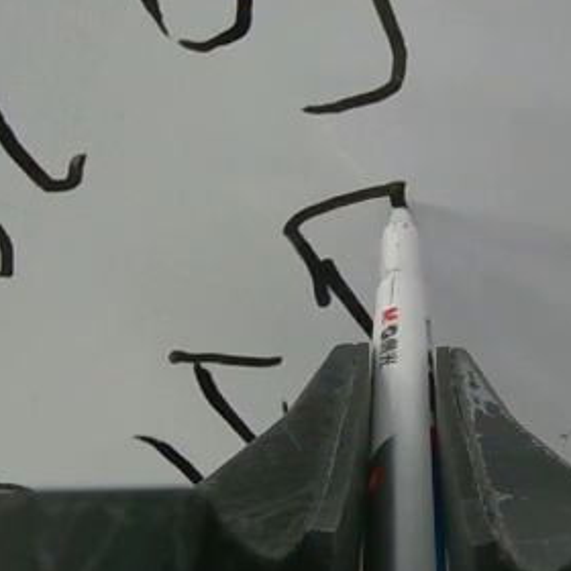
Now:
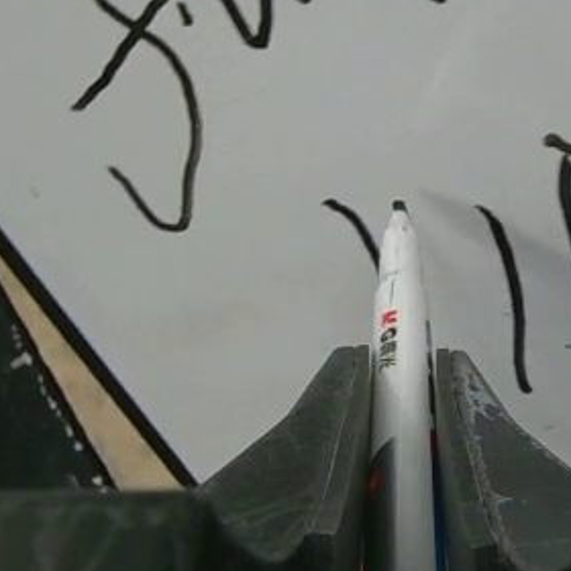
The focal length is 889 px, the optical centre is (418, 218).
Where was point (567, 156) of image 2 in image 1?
[200, 363]
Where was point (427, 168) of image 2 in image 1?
[71, 421]
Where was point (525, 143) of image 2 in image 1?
[154, 367]
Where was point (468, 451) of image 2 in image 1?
on the gripper
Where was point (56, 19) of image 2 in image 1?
out of view
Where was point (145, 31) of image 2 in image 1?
out of view
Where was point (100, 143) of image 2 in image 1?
out of view
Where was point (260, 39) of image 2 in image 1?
out of view
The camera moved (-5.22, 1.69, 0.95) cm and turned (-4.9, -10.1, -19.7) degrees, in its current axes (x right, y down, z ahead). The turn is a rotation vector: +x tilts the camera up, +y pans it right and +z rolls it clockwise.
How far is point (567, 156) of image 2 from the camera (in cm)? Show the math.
In image 1: (200, 363)
Lens distortion: small
With the camera's turn undone = (200, 363) rotated by (4.9, 10.1, 19.7) degrees = (337, 231)
Shift in x = 337 - 567 = -230 px
Pixels from centre = 337 - 418 = -81 px
Depth = (focal length · move right - pixels from centre · move ahead) / shift = (889 · (-5.22) - (-81) · 0.95) / (-230) = (-4640.58 - (-76.95)) / (-230) = -4563.63 / (-230) = 19.8 cm
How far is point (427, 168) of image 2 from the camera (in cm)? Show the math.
In image 1: (71, 421)
Lens distortion: small
With the camera's turn undone = (71, 421) rotated by (4.9, 10.1, 19.7) degrees = (210, 241)
Shift in x = 210 - 427 = -217 px
Pixels from centre = 210 - 418 = -208 px
Depth = (focal length · move right - pixels from centre · move ahead) / shift = (889 · (-5.22) - (-208) · 0.95) / (-217) = (-4640.58 - (-197.6)) / (-217) = -4442.98 / (-217) = 20.5 cm
